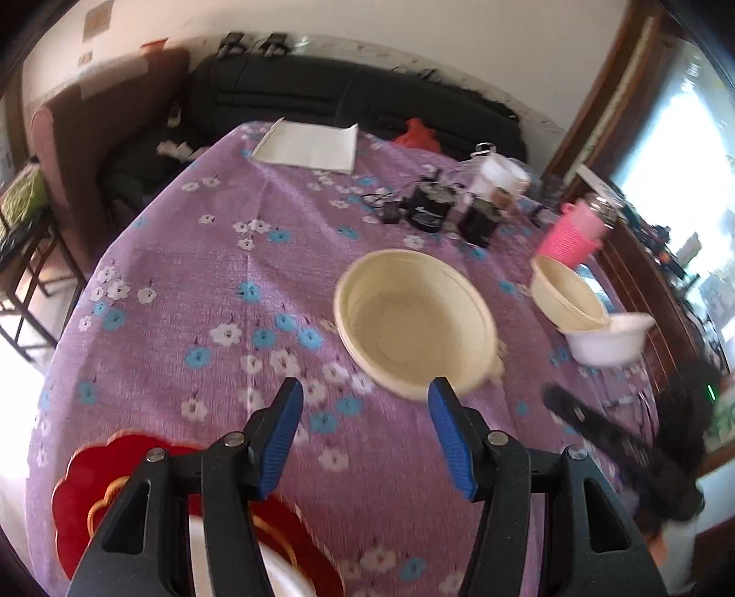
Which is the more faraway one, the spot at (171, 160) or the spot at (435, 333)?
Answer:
The farther one is the spot at (171, 160).
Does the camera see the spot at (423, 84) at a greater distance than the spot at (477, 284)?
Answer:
yes
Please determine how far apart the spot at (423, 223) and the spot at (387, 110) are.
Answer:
Close to 1.098 meters.
